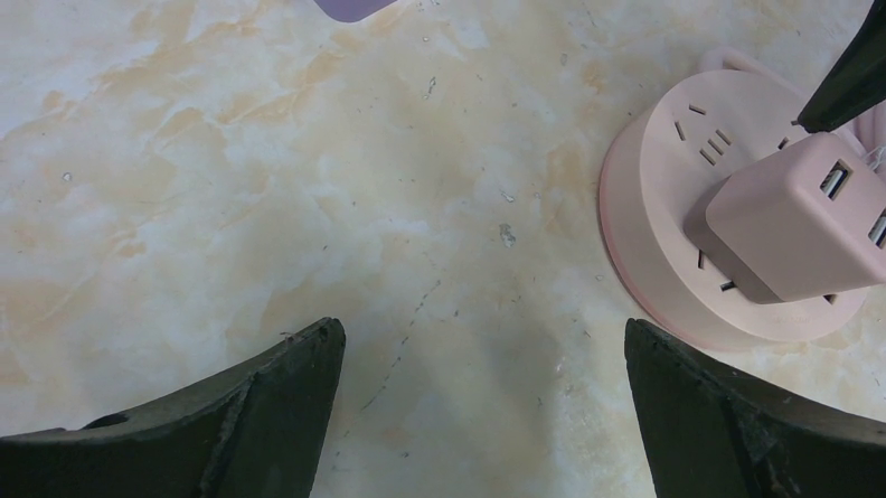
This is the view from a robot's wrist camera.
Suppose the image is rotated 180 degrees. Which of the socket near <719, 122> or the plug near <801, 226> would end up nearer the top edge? the plug
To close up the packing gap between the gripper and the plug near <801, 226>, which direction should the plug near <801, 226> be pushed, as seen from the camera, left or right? left
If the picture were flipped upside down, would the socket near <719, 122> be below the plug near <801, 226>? yes
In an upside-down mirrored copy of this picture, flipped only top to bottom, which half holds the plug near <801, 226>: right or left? right
